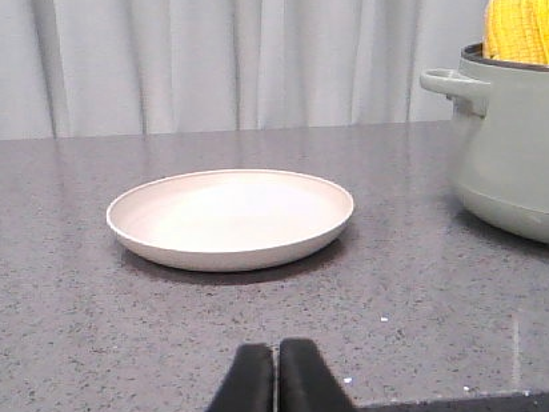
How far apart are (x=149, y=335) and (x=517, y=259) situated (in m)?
0.272

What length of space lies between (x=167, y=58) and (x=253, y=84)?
12.3 centimetres

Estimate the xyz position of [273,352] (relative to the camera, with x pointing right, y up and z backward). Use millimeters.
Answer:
(0, -77, -343)

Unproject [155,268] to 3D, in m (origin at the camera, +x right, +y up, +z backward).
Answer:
(-0.088, -0.046, -0.486)

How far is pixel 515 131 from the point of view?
47.2 cm

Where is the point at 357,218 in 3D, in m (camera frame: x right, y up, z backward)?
(0.073, -0.011, -0.582)

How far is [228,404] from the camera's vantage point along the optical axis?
9.2 cm

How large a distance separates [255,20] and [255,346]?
841 millimetres

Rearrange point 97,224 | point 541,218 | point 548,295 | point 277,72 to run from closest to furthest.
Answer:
point 548,295, point 541,218, point 97,224, point 277,72

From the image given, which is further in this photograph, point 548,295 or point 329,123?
point 329,123

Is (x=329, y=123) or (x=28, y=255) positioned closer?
(x=28, y=255)

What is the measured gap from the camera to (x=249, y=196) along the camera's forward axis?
607 mm

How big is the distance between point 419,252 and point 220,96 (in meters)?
0.494

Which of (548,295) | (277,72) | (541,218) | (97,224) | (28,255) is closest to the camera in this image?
(548,295)

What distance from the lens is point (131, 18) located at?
2.920 ft

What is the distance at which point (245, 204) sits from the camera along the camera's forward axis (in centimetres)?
59.5

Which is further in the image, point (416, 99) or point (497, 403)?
point (416, 99)

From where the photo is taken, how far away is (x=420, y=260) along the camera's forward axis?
49.1 cm

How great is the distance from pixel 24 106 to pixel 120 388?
25.72 inches

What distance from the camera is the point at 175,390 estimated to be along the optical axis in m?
0.344

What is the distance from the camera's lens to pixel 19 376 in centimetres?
35.9

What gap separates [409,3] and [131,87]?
0.398 m

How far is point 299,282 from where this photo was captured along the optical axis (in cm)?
46.0
